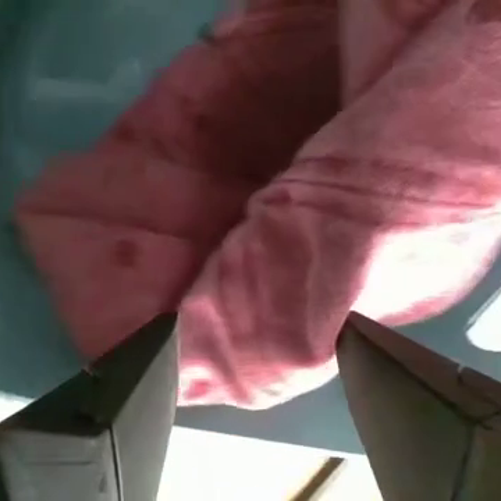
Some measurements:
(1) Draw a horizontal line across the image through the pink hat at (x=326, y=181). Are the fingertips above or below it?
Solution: The fingertips appear below the pink hat at (x=326, y=181) in the image.
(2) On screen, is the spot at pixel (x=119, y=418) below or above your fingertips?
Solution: The spot at pixel (x=119, y=418) appears below the fingertips in the picture.
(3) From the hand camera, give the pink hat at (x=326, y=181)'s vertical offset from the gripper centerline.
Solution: Looks like 3.4 cm up.
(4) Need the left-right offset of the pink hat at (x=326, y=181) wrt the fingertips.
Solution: 1.4 cm to the right.
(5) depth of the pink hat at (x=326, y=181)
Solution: The depth is 10.9 cm.
